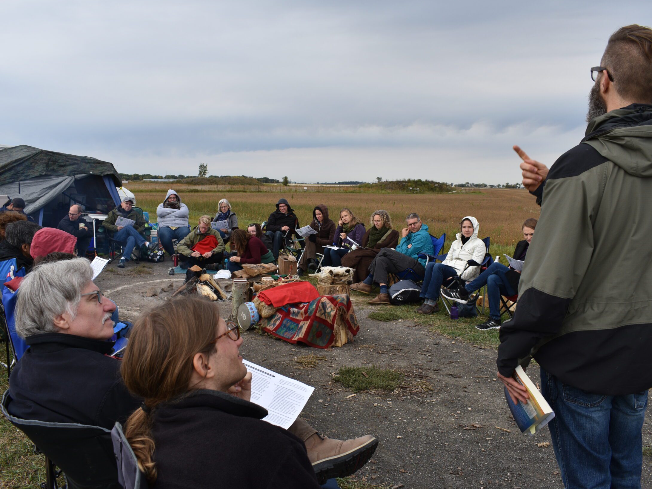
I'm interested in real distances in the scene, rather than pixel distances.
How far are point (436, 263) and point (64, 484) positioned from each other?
4600mm

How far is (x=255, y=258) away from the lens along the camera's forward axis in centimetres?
739

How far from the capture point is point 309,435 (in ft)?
6.30

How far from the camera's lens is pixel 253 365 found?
7.85ft

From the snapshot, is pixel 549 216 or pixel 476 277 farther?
pixel 476 277

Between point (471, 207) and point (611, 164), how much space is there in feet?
88.8

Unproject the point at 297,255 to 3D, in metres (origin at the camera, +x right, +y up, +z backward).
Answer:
(-0.54, -0.22, -8.80)

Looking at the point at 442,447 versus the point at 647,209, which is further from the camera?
the point at 442,447

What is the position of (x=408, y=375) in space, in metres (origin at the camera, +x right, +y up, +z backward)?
(0.68, -1.08, -3.77)

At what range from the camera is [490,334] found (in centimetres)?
491

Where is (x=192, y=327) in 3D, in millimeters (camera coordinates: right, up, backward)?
(-338, -212, -1166)

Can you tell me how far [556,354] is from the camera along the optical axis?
1.39 m

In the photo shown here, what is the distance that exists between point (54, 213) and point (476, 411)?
10.6 metres

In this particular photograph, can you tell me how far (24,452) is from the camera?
107 inches

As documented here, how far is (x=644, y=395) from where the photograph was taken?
4.58ft

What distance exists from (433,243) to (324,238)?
7.17 ft

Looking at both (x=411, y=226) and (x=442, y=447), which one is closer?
(x=442, y=447)

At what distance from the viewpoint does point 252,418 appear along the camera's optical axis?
1.06m

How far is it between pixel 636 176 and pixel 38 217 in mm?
11018

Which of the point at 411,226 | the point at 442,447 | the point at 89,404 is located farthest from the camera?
the point at 411,226

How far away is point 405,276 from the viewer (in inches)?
260

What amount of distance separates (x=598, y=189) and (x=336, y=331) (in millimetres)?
3456

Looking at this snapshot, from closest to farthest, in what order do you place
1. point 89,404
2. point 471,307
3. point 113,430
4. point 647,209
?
point 113,430 → point 647,209 → point 89,404 → point 471,307
